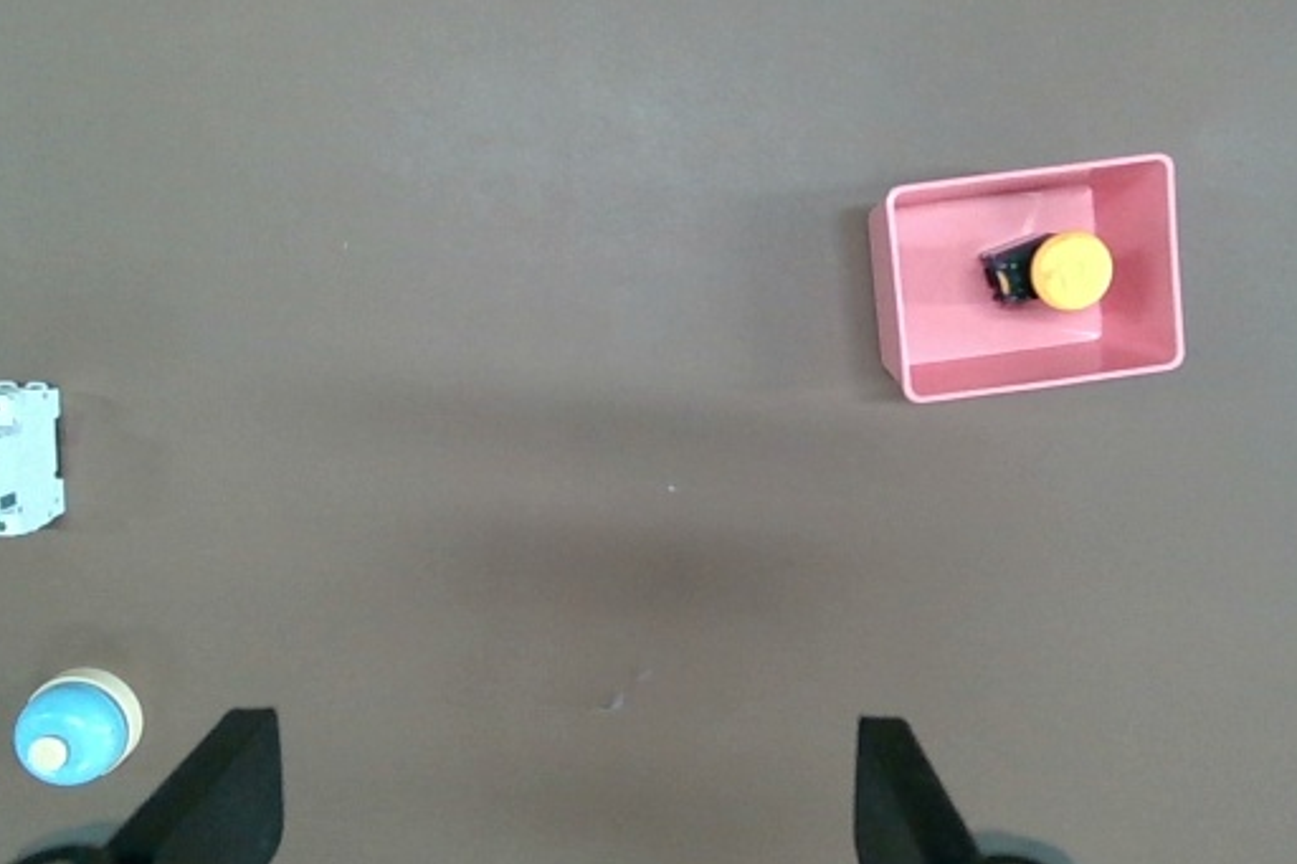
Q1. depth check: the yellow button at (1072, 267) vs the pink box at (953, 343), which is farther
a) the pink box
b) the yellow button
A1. a

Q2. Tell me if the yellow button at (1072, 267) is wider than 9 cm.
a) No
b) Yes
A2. a

